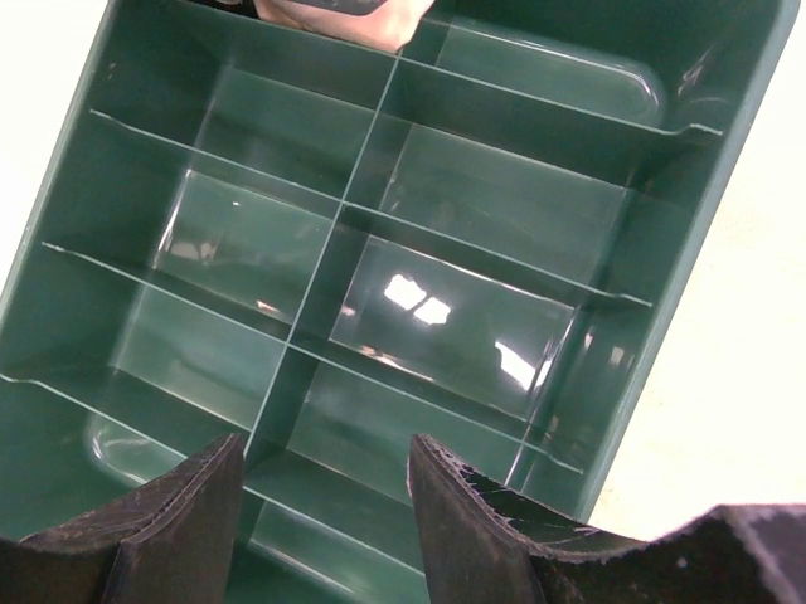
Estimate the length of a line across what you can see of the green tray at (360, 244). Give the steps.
Physical span ≈ 24.0 cm
Edge pixels: (57, 146), (653, 359)
Apparent span = √((653 − 57)² + (359 − 146)²) = 633 px
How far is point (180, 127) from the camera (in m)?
0.287
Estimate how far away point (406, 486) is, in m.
0.267
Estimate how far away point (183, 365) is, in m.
0.297
